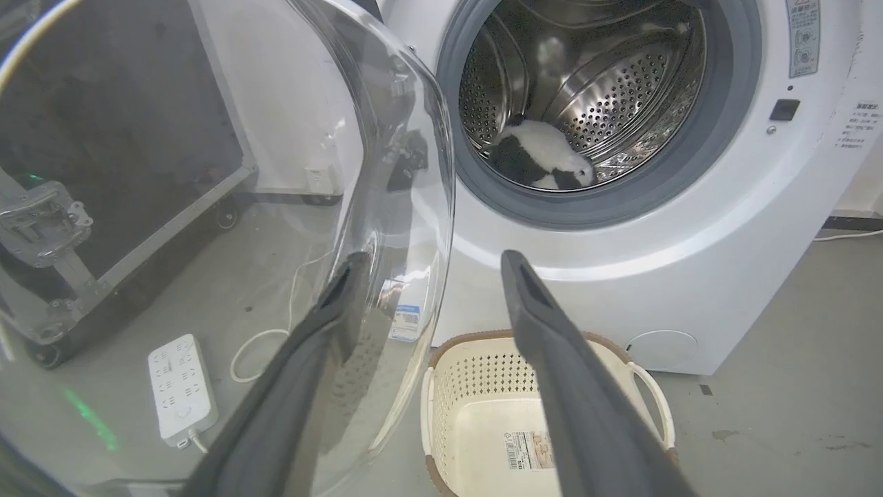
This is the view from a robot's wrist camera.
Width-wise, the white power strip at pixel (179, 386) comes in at 111 millimetres.
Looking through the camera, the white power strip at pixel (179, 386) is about 642 millimetres away.
